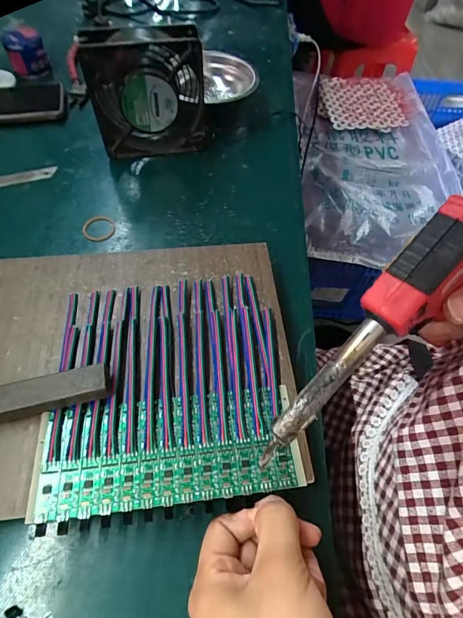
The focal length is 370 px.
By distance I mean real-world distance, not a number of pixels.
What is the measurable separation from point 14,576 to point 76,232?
28.6cm

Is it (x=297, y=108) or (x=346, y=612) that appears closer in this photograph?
(x=346, y=612)

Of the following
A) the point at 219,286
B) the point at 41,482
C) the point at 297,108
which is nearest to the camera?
the point at 41,482

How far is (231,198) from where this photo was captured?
41.3 centimetres

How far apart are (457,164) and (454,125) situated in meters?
0.215

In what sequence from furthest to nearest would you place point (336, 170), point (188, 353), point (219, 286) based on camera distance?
1. point (336, 170)
2. point (219, 286)
3. point (188, 353)

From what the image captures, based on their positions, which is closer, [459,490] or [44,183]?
[459,490]

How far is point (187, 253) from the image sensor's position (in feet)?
1.059

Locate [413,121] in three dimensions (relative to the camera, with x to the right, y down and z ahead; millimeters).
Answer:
(513, -528, 1032)

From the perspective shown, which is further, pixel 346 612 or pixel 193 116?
pixel 193 116

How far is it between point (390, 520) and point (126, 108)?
451 mm

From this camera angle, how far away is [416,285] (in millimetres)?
193

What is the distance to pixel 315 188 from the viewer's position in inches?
33.40

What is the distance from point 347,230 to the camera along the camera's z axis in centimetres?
81.0

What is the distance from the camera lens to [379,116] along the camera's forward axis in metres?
1.051

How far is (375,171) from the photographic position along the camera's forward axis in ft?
2.967

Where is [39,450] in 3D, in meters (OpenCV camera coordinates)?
(-0.122, 0.090, 0.233)

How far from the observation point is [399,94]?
1.112 metres

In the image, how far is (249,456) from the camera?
9.23 inches

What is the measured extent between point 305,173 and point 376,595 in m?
0.810

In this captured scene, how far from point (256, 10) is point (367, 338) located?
707mm

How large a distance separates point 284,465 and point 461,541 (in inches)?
3.99

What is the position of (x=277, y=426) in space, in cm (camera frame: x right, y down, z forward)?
(2.5, 6.5, 20.4)
